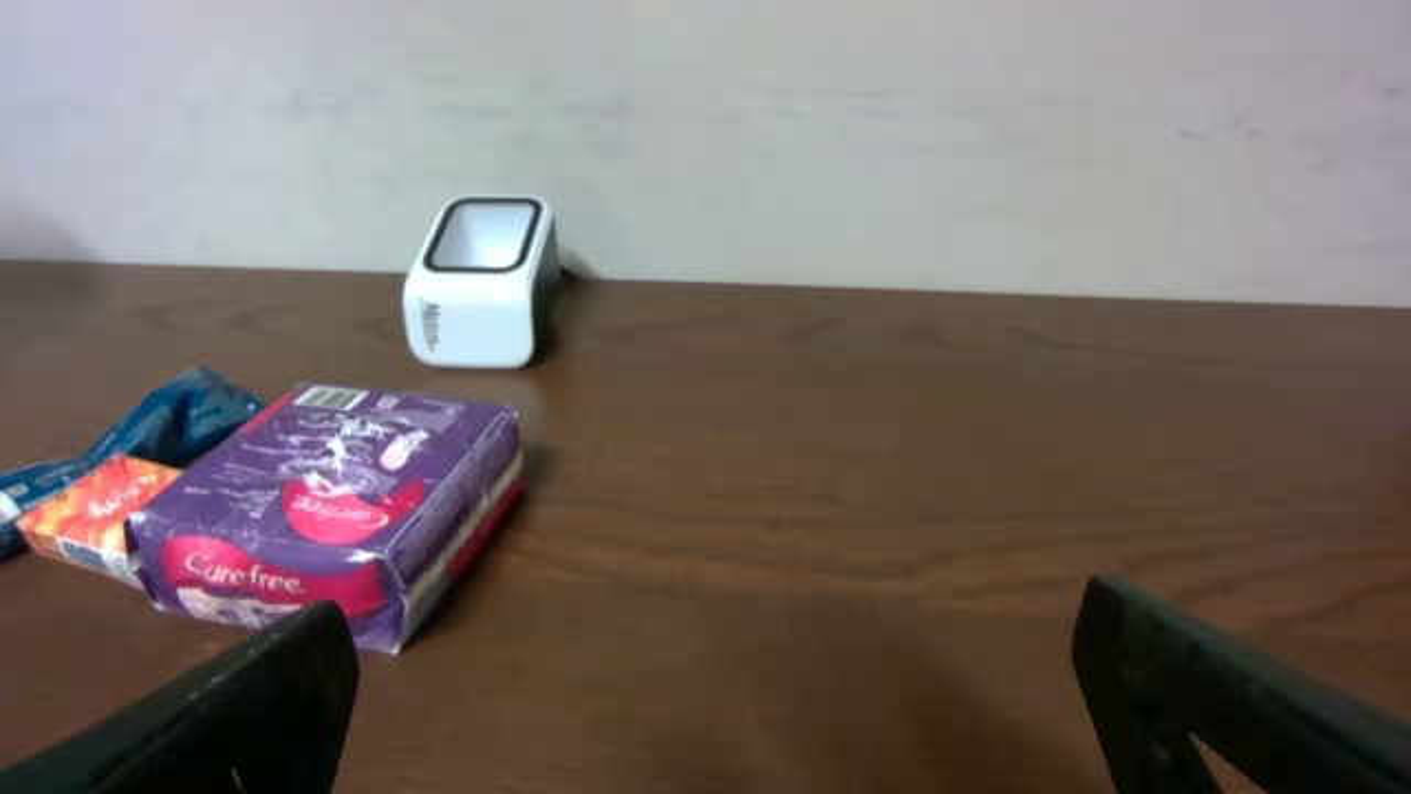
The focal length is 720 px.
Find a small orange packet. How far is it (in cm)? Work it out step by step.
Pixel: (71, 528)
Edge pixels: (76, 563), (112, 457)
Apparent span = √((112 - 76)² + (563 - 457)²) = 112 px
Real span ≈ 5.1 cm
Depth = focal length · real span / apparent span = 720 · 5.1 / 112 = 32.8 cm
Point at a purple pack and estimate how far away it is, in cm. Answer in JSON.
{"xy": [340, 508], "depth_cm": 28.0}
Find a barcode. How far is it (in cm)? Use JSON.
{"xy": [325, 395], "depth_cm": 35.2}
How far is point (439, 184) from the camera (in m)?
0.594
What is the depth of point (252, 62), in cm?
56.0
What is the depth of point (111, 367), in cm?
49.8
